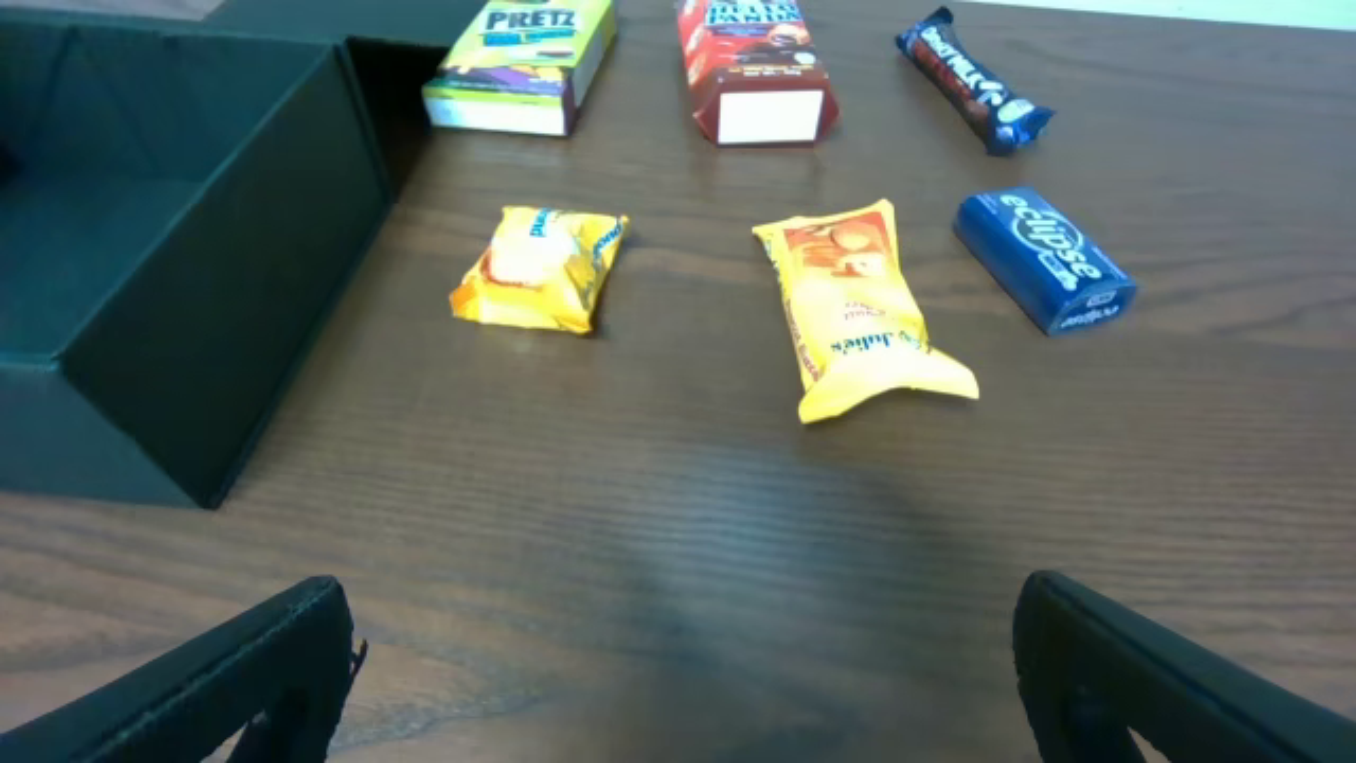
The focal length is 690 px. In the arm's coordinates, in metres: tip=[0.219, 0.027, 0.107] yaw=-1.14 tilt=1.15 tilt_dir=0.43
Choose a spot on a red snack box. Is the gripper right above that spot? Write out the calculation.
Red snack box: pixel (765, 102)
Where the gripper would land: below the image
Error right in the image: about 0.048 m
Error up in the image: about 0.313 m
Image right, in the arm's axes = (cos(yaw), sin(yaw)) = (cos(-1.14), sin(-1.14)) = (0.418, -0.909)
Image up, in the arm's axes = (-sin(yaw), cos(yaw)) = (0.909, 0.418)
Move = error right * image right + error up * image up = 0.048 * (0.418, -0.909) + 0.313 * (0.909, 0.418) = (0.305, 0.087) m
Target = tip + move = (0.219, 0.027) + (0.305, 0.087) = (0.524, 0.114) m
Length of the move = sqrt(0.305^2 + 0.087^2) = 0.317 m
Lined up (within 0.02 m)? 0.317 >= 0.02, so no
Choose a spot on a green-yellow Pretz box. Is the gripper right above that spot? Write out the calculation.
Green-yellow Pretz box: pixel (520, 64)
Where the gripper would land: below the image
Error right in the image: about -0.087 m
Error up in the image: about 0.347 m
Image right, in the arm's axes = (cos(yaw), sin(yaw)) = (cos(-1.14), sin(-1.14)) = (0.418, -0.909)
Image up, in the arm's axes = (-sin(yaw), cos(yaw)) = (0.909, 0.418)
Move = error right * image right + error up * image up = -0.087 * (0.418, -0.909) + 0.347 * (0.909, 0.418) = (0.279, 0.224) m
Target = tip + move = (0.219, 0.027) + (0.279, 0.224) = (0.498, 0.251) m
Length of the move = sqrt(0.279^2 + 0.224^2) = 0.358 m
Lined up (within 0.02 m)? 0.358 >= 0.02, so no
